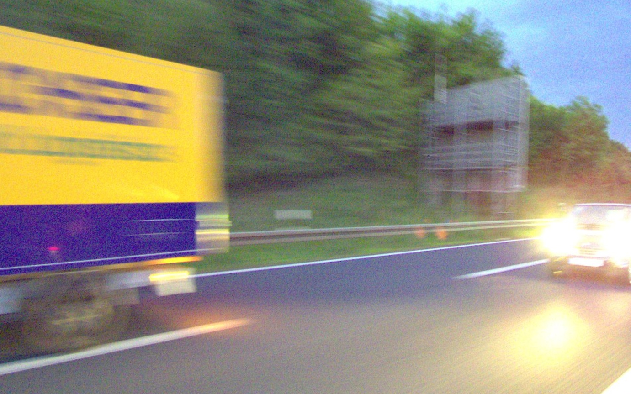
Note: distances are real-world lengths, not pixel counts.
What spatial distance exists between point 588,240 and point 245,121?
1392 centimetres

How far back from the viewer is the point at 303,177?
65.7 ft

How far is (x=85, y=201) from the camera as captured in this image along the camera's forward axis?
14.3ft

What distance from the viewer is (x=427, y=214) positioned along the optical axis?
2349cm

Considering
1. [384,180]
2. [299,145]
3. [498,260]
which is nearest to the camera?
[498,260]

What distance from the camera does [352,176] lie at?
23.9 meters

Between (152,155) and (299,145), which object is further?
(299,145)

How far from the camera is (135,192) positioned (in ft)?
15.5

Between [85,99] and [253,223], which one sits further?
[253,223]

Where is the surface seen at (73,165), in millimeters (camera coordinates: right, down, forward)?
(-2344, -291, 4269)

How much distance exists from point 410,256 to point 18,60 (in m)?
10.5

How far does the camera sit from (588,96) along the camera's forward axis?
41233 millimetres

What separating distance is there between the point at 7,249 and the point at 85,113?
142 cm

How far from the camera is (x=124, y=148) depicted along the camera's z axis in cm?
464

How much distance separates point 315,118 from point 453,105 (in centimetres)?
960

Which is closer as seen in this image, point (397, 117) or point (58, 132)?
point (58, 132)

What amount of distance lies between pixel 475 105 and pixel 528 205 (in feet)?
24.3

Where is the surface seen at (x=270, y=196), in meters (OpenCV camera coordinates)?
(-1.81, -0.02, 18.22)

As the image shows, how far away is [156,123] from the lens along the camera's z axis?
4876 mm

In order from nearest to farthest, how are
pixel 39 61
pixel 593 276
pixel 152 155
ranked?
pixel 39 61 → pixel 152 155 → pixel 593 276

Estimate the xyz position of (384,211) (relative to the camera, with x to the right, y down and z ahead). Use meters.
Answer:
(3.18, 0.66, 21.17)

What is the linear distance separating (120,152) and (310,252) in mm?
8646

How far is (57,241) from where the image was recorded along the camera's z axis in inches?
164
